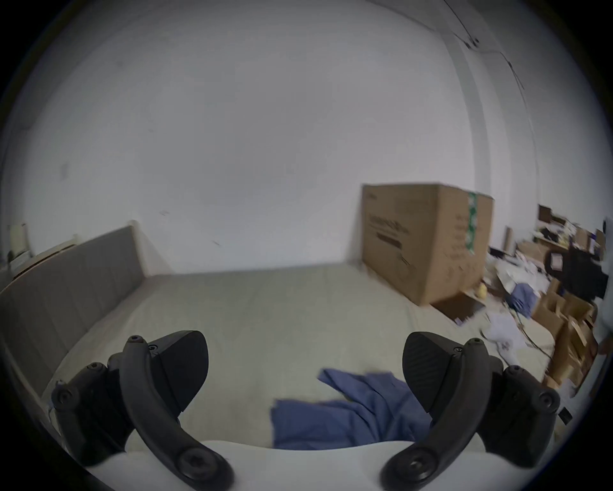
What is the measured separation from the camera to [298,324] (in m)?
0.594

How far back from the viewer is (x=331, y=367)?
41.3 centimetres

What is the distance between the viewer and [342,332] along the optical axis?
547 millimetres

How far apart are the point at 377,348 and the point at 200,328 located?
0.600m

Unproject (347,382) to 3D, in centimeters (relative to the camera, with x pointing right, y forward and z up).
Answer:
(9.9, 35.1, -32.9)

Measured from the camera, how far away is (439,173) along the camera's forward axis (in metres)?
1.179

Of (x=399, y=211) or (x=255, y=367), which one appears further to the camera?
(x=399, y=211)

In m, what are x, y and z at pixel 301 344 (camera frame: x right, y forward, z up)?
(-0.017, 0.504, -0.300)

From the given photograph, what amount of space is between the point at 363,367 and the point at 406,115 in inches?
60.95

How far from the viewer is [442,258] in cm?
59.4

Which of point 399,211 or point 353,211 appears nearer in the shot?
point 399,211

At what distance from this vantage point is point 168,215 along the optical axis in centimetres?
89.2

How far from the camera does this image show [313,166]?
100.4 centimetres

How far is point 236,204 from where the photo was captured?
0.974m

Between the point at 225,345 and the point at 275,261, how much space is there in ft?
2.191

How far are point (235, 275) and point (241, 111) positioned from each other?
0.969 metres

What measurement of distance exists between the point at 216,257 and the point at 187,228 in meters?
0.255

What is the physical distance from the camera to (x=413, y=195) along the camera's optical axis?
65.8 centimetres

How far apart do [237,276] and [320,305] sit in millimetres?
542

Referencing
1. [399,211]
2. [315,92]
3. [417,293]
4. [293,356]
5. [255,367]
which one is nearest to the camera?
[255,367]

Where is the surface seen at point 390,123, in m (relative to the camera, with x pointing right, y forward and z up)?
(0.592, 1.000, 0.867)

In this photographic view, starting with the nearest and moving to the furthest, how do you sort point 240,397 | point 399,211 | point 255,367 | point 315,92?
point 240,397 → point 255,367 → point 399,211 → point 315,92

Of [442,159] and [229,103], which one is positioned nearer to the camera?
[229,103]
